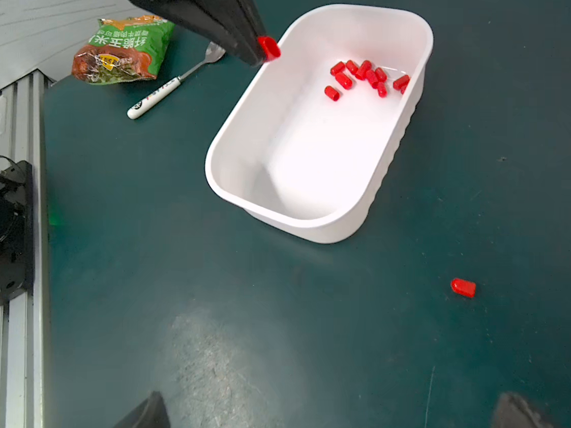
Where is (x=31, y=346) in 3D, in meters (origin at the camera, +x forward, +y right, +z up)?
(0.392, -0.264, -0.132)

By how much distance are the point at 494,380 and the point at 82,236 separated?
1.523ft

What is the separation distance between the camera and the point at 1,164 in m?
0.56

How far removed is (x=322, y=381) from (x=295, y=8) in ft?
1.67

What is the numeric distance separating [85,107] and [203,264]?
365 millimetres

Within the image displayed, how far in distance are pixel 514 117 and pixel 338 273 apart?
0.802 ft

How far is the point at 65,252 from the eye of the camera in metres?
0.45

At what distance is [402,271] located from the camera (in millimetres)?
304

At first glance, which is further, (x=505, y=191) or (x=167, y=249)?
(x=167, y=249)

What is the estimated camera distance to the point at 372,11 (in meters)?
0.38

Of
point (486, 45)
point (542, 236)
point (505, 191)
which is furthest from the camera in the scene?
point (486, 45)

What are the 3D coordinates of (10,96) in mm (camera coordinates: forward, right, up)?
(653, -464, 186)

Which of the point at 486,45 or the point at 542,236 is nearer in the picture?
the point at 542,236

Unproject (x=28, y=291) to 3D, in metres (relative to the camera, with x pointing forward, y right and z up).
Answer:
(0.430, -0.293, -0.084)

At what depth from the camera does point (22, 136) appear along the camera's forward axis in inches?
22.89

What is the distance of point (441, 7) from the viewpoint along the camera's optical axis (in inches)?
17.94

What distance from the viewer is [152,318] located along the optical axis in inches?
14.28

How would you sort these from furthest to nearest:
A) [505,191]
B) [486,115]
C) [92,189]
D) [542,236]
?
[92,189] → [486,115] → [505,191] → [542,236]

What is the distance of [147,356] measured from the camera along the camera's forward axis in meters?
0.34

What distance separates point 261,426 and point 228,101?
37.4 centimetres

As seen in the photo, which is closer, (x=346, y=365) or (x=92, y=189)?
(x=346, y=365)

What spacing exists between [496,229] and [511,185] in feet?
0.16

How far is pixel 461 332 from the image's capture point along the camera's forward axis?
0.27 metres
